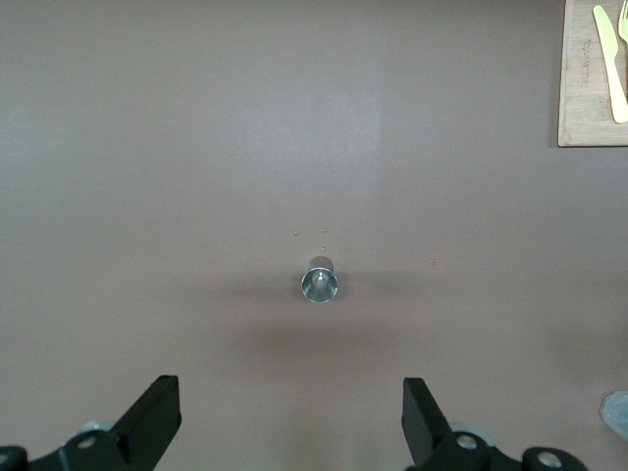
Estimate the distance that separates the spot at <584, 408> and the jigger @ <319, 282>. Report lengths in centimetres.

Roughly 51.9cm

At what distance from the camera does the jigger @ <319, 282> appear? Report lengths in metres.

Roughly 0.571m

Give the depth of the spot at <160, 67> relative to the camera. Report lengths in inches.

Roughly 22.7in

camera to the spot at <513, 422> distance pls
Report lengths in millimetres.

Roughly 656mm

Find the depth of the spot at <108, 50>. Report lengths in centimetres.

Roughly 57.2cm

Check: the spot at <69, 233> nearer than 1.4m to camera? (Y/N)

Y

